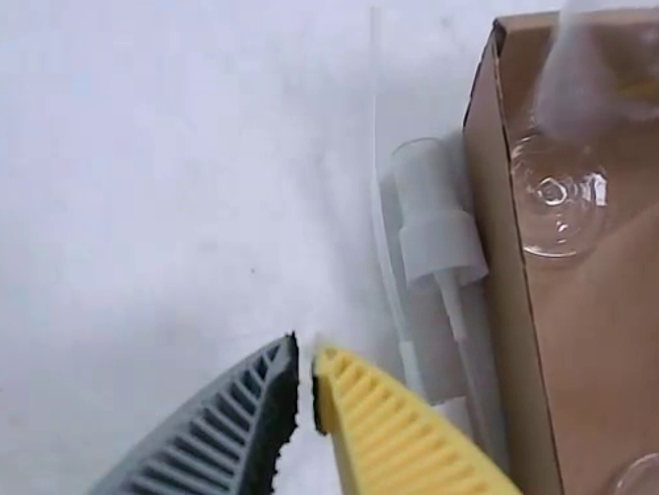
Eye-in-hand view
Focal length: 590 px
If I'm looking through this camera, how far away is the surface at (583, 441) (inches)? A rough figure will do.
6in
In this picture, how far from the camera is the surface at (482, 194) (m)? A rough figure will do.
0.17m
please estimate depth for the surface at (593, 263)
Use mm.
176mm
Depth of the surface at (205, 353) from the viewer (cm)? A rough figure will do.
17cm
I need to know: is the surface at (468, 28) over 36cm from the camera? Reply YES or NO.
NO
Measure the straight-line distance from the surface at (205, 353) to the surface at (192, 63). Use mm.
99mm
